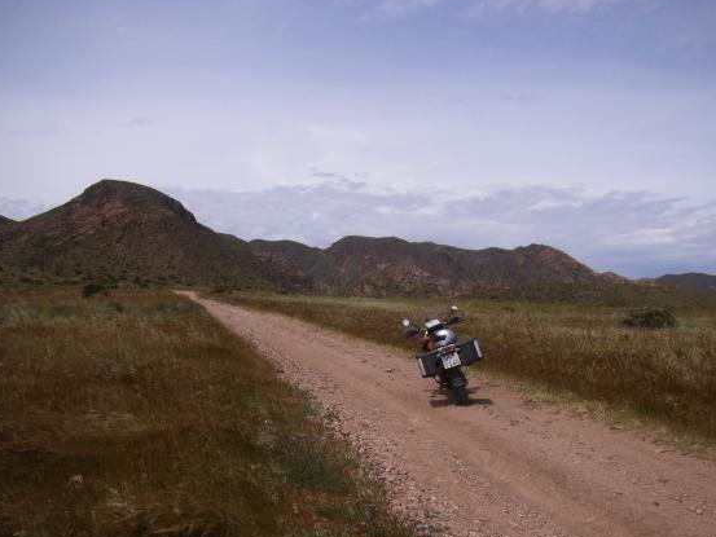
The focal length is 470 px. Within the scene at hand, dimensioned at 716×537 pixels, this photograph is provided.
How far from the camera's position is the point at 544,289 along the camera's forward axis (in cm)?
7327

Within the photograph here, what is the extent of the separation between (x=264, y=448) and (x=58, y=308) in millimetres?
23538

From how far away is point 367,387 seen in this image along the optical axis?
11.6 metres

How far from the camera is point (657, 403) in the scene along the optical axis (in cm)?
867

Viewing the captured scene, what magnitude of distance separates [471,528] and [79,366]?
9074 mm

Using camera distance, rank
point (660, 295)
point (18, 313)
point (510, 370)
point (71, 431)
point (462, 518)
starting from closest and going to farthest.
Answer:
point (462, 518)
point (71, 431)
point (510, 370)
point (18, 313)
point (660, 295)

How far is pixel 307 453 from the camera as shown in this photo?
6.04m

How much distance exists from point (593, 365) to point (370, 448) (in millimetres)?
6356

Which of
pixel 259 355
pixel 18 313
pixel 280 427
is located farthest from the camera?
pixel 18 313

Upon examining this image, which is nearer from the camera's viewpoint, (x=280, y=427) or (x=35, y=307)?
(x=280, y=427)

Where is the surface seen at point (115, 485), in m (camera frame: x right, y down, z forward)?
(-2.48, 2.23, 4.82)

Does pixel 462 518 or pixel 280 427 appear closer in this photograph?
pixel 462 518

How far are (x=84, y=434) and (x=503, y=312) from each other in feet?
94.9

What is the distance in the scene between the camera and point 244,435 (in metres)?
6.41

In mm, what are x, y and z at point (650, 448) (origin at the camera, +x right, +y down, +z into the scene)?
(4272, 2634, 6847)

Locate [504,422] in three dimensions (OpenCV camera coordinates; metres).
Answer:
(2.61, 2.76, 8.39)

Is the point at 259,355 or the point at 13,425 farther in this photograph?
the point at 259,355

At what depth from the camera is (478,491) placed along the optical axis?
5.71 metres

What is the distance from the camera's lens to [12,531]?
13.2ft

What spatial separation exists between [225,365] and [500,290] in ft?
228

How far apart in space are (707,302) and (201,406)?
67647mm

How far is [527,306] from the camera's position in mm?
45058

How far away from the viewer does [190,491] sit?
15.2 feet
